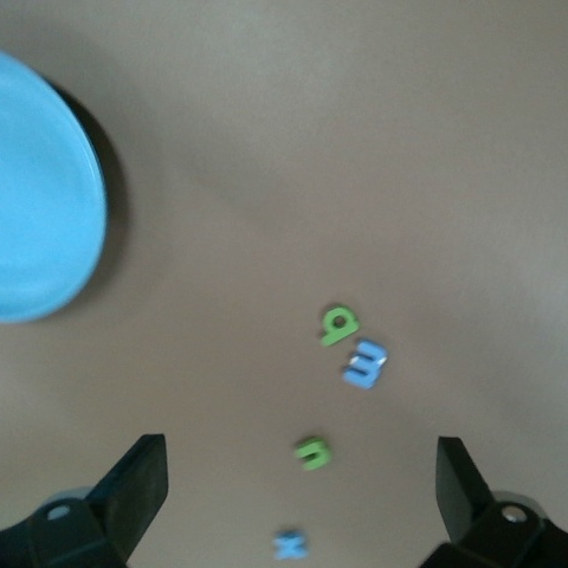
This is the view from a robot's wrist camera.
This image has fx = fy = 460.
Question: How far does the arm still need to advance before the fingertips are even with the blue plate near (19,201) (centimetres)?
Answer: It's 20 centimetres.

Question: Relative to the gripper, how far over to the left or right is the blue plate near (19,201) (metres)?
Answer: 0.23 metres left or so.

